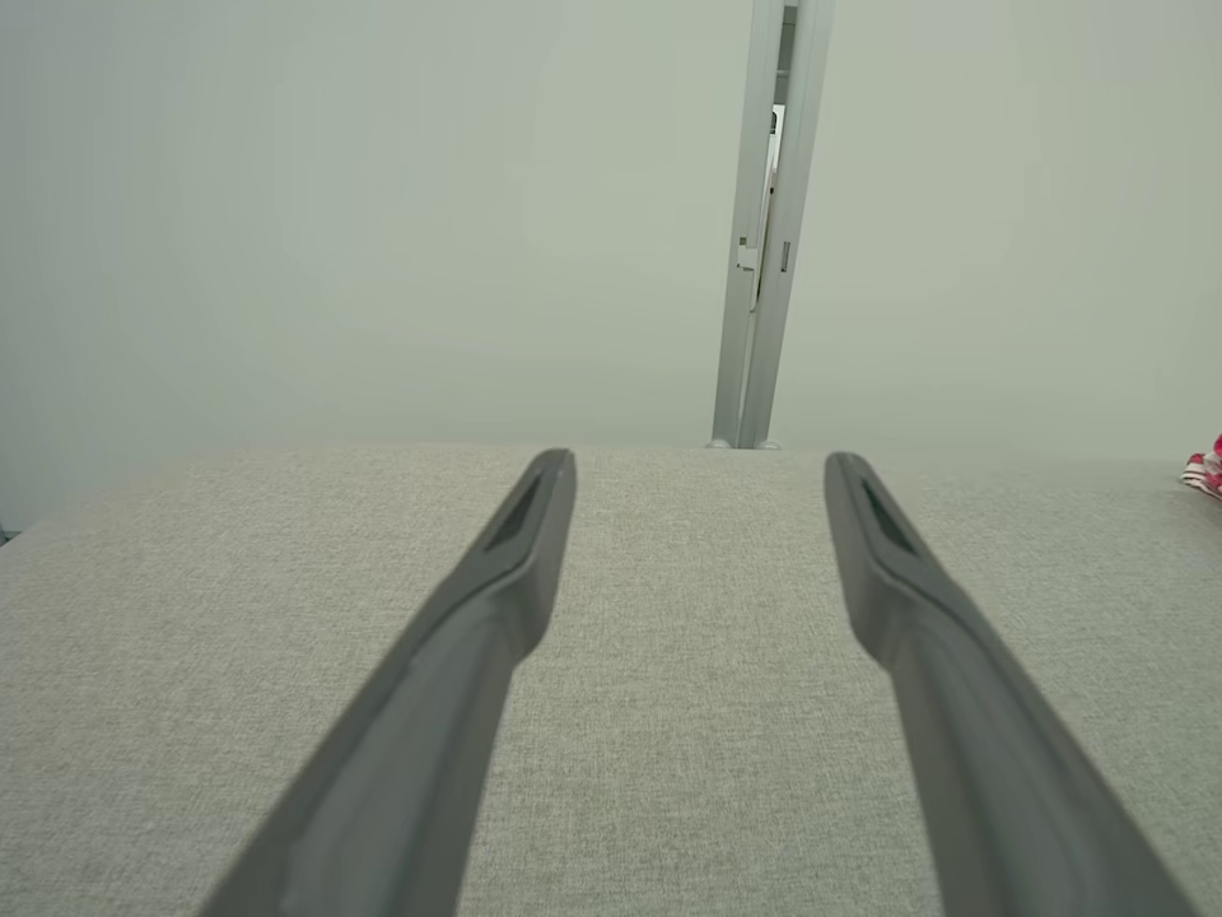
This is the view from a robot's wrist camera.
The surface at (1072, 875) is 17.1cm above the table.
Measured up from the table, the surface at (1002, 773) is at 17.1cm.
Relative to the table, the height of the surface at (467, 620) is 17.5cm.
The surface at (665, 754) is 0.0cm above the table.
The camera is 22.8cm above the table.
